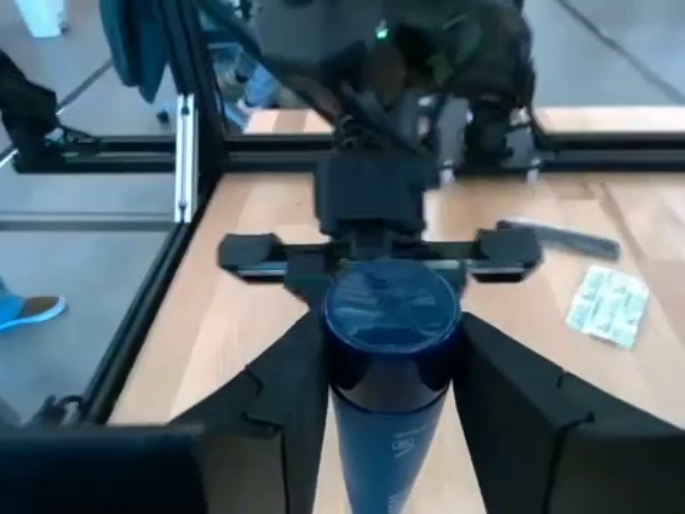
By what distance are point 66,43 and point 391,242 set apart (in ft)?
14.655

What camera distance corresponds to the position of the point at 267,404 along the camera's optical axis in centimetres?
6.4

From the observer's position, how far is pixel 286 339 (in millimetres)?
87

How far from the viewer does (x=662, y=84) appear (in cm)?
271.8

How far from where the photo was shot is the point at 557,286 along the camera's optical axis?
444 mm

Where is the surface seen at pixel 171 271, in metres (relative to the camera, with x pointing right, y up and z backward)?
(-0.179, -0.016, -0.489)

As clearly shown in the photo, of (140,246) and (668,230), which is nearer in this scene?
(668,230)

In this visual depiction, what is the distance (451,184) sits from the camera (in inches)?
22.91

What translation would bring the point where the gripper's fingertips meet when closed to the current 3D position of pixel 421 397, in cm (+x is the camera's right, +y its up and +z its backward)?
(0.4, -1.1, 1.4)

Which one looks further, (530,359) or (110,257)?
(110,257)

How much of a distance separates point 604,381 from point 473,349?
34.3cm

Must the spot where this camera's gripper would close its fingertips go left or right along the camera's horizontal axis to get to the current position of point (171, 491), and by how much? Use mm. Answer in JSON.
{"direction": "left", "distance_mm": 25}

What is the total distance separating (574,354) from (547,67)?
10.293 feet

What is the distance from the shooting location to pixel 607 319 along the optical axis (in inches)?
16.13

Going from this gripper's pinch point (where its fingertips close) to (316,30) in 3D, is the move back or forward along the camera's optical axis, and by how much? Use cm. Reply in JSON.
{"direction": "forward", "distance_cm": 10.4}

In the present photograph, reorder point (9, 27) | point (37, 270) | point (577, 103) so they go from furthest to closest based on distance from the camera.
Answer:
point (9, 27) > point (577, 103) > point (37, 270)

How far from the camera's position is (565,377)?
0.240 ft

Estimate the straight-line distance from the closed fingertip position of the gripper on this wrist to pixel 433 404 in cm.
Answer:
1.8

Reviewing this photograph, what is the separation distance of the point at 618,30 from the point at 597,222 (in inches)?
150.08

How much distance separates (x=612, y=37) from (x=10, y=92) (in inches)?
154.47

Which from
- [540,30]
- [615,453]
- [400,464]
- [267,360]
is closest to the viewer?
[615,453]

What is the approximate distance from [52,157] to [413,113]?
56.7 centimetres

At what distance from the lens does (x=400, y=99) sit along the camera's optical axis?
0.260m

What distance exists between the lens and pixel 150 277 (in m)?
0.474

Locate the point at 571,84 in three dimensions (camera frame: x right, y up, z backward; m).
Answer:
(1.396, 1.048, -2.781)

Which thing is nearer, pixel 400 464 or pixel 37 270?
pixel 400 464

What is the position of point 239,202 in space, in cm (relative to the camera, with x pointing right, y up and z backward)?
(-12.8, 6.8, -57.5)
